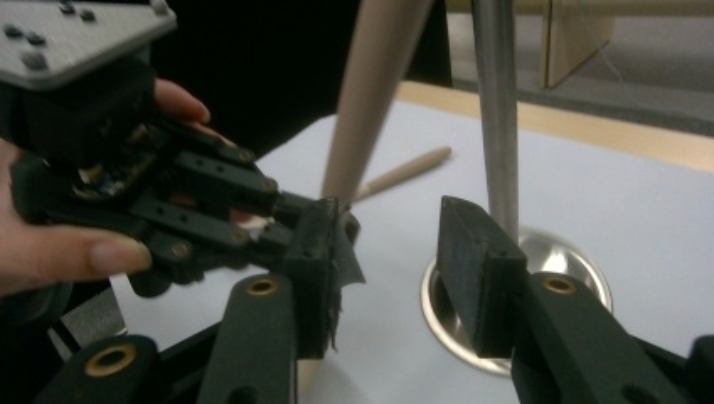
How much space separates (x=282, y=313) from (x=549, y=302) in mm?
46

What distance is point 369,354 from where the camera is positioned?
30.4 centimetres

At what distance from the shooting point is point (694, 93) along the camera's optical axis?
1402 mm

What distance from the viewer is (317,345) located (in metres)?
0.076

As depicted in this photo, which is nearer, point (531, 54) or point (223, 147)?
point (223, 147)

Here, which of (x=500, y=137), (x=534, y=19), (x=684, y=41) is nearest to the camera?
(x=500, y=137)

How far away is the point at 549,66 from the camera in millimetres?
1618

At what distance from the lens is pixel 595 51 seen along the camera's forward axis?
1.753 meters

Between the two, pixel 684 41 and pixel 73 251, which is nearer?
pixel 73 251

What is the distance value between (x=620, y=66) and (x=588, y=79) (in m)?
0.162

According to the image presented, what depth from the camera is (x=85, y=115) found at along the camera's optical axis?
4.99 inches

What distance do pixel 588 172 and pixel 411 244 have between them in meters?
0.203

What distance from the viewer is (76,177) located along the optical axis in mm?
143

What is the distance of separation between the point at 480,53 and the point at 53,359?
0.510 m

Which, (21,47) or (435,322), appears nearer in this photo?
(21,47)

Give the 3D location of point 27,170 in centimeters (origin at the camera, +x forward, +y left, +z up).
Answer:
(13.5, 12.2, 1.2)

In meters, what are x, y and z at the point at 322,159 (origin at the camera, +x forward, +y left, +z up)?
(0.544, 0.051, 0.064)

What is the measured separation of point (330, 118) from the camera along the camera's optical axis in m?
0.636

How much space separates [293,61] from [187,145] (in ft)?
3.086

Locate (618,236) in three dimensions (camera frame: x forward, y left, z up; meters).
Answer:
(0.318, -0.230, -0.030)

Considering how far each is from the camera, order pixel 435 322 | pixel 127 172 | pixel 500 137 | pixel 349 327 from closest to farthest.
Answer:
pixel 127 172, pixel 500 137, pixel 435 322, pixel 349 327

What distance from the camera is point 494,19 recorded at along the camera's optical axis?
0.540 ft

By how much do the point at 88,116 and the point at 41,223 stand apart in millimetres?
48
